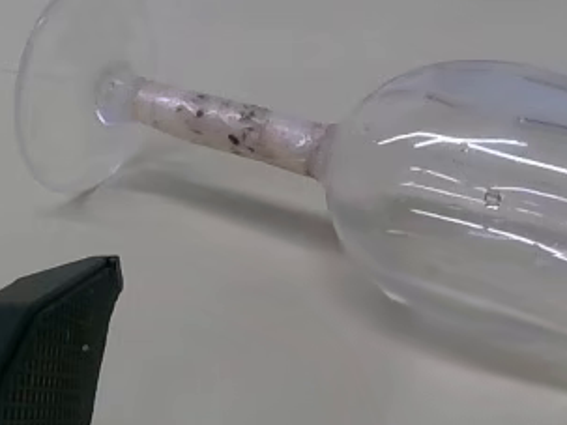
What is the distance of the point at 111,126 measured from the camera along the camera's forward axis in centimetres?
24.6

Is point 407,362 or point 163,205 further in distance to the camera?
point 163,205

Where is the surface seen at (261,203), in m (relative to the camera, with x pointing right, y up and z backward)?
(-0.007, 0.003, -0.241)

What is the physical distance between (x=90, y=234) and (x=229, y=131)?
5.1 cm

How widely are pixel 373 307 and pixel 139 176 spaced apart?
0.096 meters

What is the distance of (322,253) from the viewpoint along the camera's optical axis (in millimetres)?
220

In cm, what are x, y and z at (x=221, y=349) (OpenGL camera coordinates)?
(-1.5, -3.4, -18.4)

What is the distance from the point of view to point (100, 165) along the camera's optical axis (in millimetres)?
245

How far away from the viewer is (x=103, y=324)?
97 mm

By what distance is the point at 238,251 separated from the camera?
21.9 cm

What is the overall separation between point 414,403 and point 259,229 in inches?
3.08

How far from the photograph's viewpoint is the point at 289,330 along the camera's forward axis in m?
0.191

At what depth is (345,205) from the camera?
8.16 inches

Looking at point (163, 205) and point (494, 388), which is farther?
point (163, 205)

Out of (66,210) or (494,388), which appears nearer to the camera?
(494,388)

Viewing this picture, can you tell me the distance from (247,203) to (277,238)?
0.022m

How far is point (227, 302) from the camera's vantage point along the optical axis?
0.199m

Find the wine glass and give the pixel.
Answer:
[451,182]
